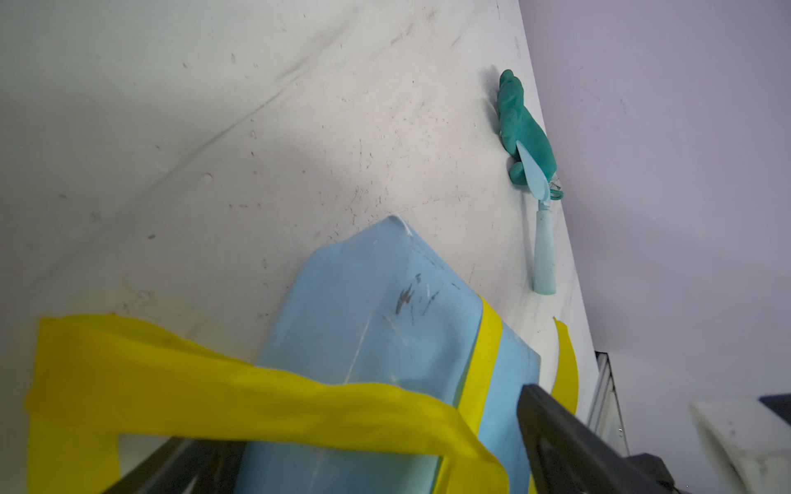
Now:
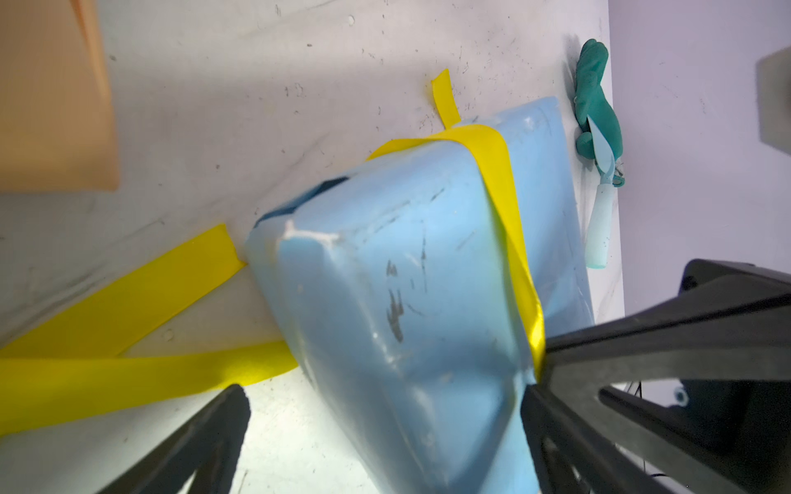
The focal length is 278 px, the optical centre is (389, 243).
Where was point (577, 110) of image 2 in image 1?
[505, 143]
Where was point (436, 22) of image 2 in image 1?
[325, 128]
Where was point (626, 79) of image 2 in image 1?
[551, 87]
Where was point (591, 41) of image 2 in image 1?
[507, 72]
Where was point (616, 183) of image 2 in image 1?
[554, 197]
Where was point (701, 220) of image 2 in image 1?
[637, 214]
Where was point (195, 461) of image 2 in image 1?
on the gripper
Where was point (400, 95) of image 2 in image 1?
[292, 231]
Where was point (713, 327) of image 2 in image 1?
out of view
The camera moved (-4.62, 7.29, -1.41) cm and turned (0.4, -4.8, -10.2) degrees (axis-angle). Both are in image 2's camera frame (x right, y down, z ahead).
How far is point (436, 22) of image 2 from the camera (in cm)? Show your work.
Same point in image 1: (325, 128)
Lens distortion: small, but non-square pixels can throw off triangulation
Estimated depth: about 19.5 cm
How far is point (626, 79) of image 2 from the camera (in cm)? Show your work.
Same point in image 1: (551, 87)
Lens distortion: small, but non-square pixels can throw off triangulation
Estimated depth: about 51.4 cm
